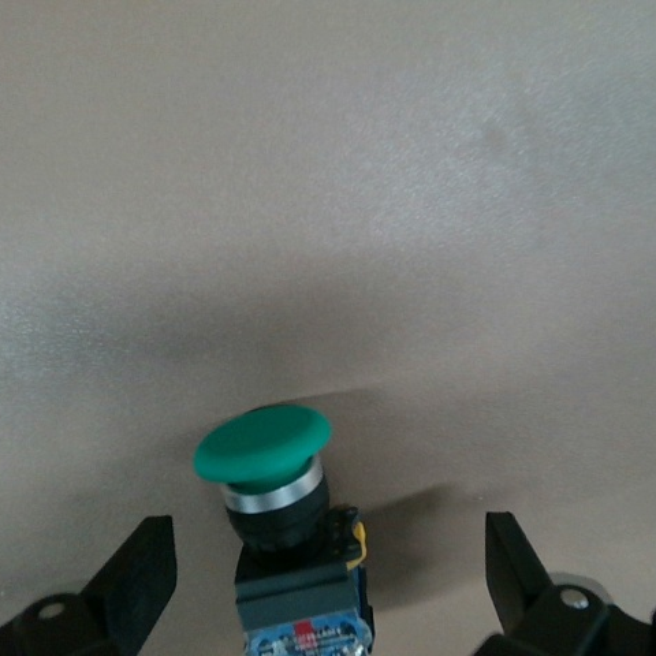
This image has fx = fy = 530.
Input: From the tips of the fingers, how far is it to the button at 261,447?
Output: 4.1 centimeters
